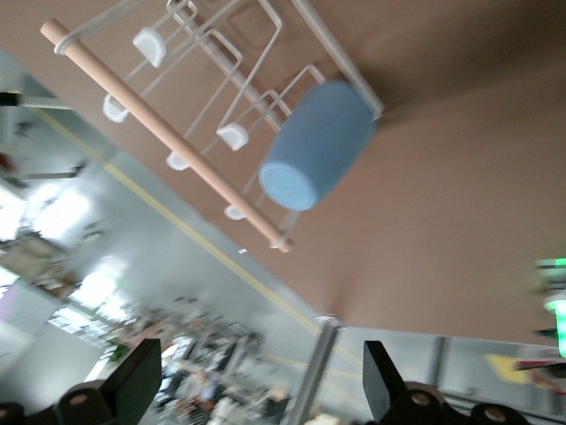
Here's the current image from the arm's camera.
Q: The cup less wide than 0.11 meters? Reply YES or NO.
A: YES
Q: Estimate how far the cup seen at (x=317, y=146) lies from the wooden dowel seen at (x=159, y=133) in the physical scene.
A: 0.125 meters
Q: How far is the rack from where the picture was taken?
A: 0.394 meters
